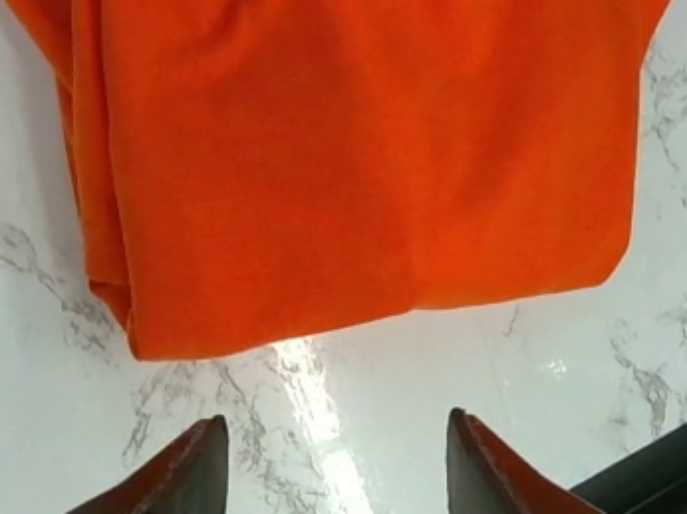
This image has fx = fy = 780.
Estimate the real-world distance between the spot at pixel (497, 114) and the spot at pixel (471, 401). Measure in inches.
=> ~4.4 inches
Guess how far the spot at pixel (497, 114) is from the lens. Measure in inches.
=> ~9.7 inches
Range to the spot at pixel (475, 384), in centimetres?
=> ~29.8 centimetres
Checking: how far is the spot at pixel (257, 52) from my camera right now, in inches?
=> ~8.8 inches
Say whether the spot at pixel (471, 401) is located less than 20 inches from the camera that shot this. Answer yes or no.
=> yes
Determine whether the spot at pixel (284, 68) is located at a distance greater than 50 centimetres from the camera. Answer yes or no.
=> no
